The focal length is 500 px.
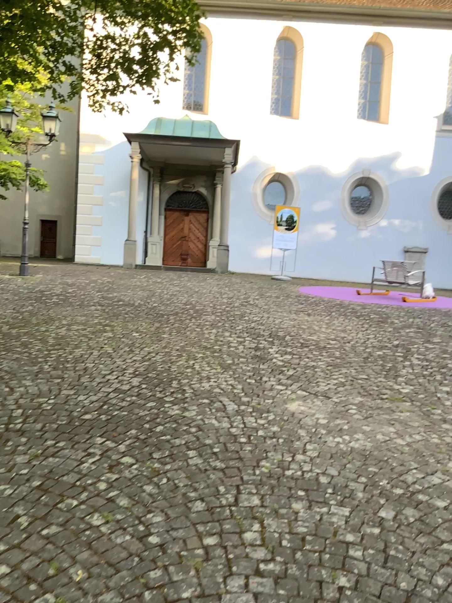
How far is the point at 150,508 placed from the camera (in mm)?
2334

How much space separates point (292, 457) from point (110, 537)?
1253 millimetres

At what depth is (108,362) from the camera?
4.75m

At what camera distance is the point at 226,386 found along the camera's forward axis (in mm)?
4348

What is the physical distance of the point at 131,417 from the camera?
347 centimetres

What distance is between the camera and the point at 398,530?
7.40 feet

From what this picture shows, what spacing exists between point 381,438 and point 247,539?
5.08 ft

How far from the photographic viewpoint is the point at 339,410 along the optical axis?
3920mm

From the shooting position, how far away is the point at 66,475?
8.53 feet

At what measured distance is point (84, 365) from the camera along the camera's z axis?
462 cm

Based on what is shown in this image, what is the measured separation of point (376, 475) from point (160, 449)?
1250mm

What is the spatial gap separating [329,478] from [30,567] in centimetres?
156

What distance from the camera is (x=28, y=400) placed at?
12.0 feet

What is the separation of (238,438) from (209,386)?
111cm

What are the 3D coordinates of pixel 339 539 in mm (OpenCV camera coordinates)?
(494, 1060, 2166)

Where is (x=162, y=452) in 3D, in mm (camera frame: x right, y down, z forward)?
(-369, 927, 2943)

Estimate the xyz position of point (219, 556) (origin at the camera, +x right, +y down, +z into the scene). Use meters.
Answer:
(-0.02, 1.05, 2.02)
